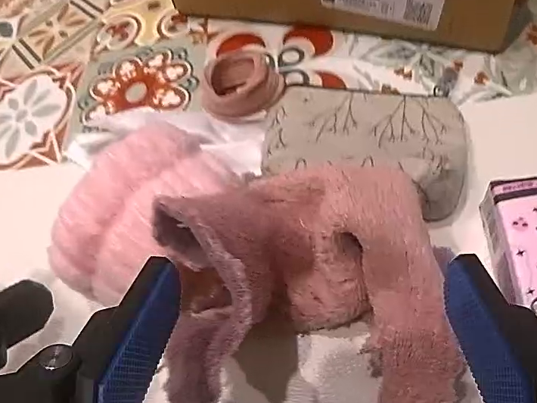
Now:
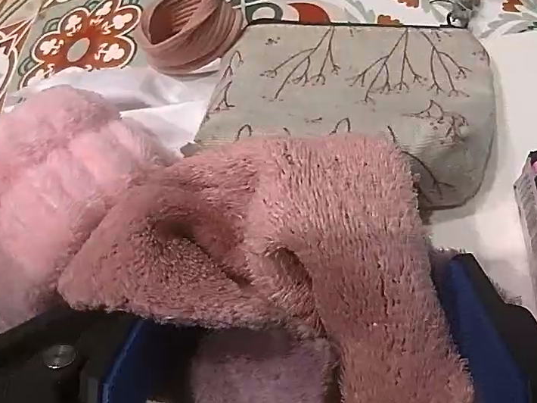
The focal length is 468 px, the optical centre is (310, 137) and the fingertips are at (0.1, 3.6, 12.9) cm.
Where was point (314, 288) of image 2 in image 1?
[364, 257]
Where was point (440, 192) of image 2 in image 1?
[430, 208]
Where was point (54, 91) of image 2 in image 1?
[156, 125]
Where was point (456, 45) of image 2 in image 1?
[440, 110]
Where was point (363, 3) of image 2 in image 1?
[370, 74]
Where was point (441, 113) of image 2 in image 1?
[432, 155]
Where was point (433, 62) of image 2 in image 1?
[424, 121]
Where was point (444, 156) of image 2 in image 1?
[434, 183]
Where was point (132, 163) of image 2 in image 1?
[221, 182]
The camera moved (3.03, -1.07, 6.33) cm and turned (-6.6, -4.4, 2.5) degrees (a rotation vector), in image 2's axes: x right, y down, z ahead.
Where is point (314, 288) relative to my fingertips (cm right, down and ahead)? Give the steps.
Same point in image 1: (364, 257)
Lens distortion: small
Corrected for the turn = (364, 257) rotated by (6.6, 4.4, -2.5) degrees = (403, 199)
Shift in x = 403 - 314 = 89 px
Pixels from centre = 403 - 310 = 93 px
Depth = (focal length × move right - pixels from centre × move ahead) / shift = (468 × 3.03 - 93 × 6.33) / 89 = (1418.04 - 588.69) / 89 = 829.35 / 89 = 9.3 cm
Right of the camera = (x - centre x) × depth / focal length = (314 - 310) × 9.3 / 468 = 0.1 cm
Down from the camera = (y - centre y) × depth / focal length = (288 - 137) × 9.3 / 468 = 3.0 cm
Offset = (right, down, depth) - fingertips = (0.1, 3.0, 9.3) - (0.1, 3.6, 12.9) = (0.0, -0.6, -3.6) cm
Between the fingers? maybe
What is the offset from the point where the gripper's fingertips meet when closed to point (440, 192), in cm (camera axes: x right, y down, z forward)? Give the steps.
Same point in image 1: (430, 208)
Lens distortion: small
Corrected for the turn = (430, 208) rotated by (6.6, 4.4, -2.5) degrees = (470, 148)
Shift in y = 148 - 192 = -44 px
Pixels from centre = 148 - 137 = 11 px
Depth = (focal length × move down - pixels from centre × move ahead) / shift = (468 × (-1.07) - 11 × 6.33) / (-44) = (-500.76 - 69.63) / (-44) = -570.39 / (-44) = 13.0 cm
Right of the camera = (x - centre x) × depth / focal length = (440 - 310) × 13.0 / 468 = 3.6 cm
Down from the camera = (y - centre y) × depth / focal length = (192 - 137) × 13.0 / 468 = 1.5 cm
Offset = (right, down, depth) - fingertips = (3.6, 1.5, 13.0) - (0.1, 3.6, 12.9) = (3.5, -2.1, 0.1) cm
Between the fingers? no
